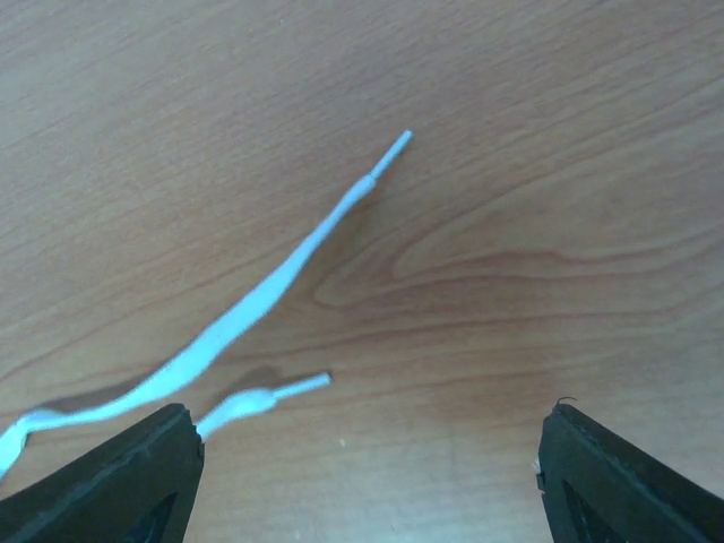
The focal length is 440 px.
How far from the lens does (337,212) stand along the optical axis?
0.468ft

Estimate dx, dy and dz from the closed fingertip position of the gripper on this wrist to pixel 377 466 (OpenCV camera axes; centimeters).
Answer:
(0.3, 2.5, 3.8)

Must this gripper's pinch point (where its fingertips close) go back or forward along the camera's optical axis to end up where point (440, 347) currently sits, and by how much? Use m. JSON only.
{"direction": "forward", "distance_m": 0.036}

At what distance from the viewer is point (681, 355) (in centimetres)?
11.6

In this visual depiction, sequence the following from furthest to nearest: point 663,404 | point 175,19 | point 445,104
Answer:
1. point 175,19
2. point 445,104
3. point 663,404

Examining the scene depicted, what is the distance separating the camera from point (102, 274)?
0.538 ft

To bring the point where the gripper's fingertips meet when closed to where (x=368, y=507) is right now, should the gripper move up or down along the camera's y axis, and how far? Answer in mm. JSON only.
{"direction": "down", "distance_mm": 38}

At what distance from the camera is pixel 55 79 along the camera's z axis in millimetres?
177

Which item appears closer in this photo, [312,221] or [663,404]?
[663,404]

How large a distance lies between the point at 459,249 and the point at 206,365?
9.2 centimetres

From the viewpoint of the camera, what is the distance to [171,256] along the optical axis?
15.7cm

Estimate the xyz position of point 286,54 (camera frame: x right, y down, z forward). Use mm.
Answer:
(-26, -74, 152)

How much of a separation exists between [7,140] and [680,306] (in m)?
0.248

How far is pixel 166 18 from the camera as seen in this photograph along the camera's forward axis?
0.544 ft

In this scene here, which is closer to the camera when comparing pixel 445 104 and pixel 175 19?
pixel 445 104

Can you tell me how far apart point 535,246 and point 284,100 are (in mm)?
95

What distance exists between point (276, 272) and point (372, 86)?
0.223ft

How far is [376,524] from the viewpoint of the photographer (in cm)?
13.2

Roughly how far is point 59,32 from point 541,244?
0.667 feet

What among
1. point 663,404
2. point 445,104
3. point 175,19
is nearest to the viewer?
point 663,404

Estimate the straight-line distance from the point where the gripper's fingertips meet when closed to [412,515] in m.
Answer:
0.053

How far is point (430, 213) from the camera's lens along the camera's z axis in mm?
135

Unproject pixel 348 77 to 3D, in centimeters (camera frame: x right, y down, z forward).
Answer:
(-0.4, -6.4, 14.5)

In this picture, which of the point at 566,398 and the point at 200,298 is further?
the point at 200,298

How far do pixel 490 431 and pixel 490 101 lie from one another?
3.83 inches

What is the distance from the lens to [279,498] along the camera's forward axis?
0.140m

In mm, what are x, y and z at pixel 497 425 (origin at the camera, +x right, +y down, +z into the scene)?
(38, 44, 126)
